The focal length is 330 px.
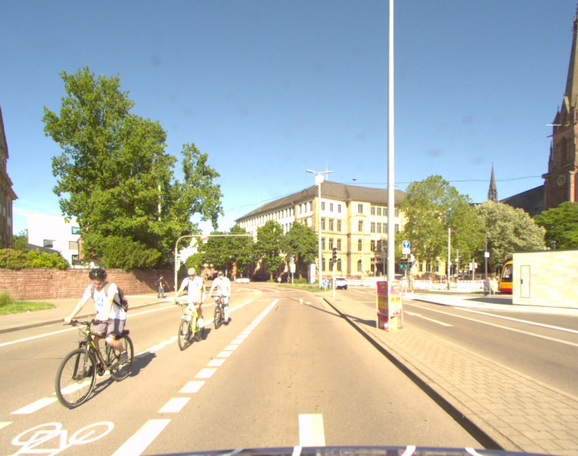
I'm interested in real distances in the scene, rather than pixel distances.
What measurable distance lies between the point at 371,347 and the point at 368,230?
7439 cm

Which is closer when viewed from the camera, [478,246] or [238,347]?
[238,347]

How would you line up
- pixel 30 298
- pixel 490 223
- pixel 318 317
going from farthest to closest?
pixel 490 223 → pixel 30 298 → pixel 318 317

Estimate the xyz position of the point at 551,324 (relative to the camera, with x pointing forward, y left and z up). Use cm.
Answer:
(1123, -937, -341)

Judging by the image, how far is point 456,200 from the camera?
2541 inches

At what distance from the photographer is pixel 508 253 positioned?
6053 cm

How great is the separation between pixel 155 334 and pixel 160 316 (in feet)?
17.7

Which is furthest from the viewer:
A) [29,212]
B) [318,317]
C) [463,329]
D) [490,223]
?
[29,212]

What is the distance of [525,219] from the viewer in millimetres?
61200

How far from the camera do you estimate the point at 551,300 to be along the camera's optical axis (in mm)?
15650

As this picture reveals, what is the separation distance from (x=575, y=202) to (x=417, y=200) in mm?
46613

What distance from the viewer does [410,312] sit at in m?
14.6

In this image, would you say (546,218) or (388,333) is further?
(546,218)

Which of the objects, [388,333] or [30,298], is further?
[30,298]

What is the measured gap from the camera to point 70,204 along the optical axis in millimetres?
33792

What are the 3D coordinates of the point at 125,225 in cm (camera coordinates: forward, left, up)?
(2923, 1376, 8)

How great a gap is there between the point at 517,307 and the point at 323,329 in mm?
12782

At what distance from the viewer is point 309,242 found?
6495cm

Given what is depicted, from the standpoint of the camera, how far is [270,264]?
77.5 m

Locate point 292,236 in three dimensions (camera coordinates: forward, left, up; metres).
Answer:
(67.08, -0.87, -2.03)

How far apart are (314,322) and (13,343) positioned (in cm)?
903

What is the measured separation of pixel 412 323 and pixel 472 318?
3.75 meters

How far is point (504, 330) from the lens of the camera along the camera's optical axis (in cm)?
989
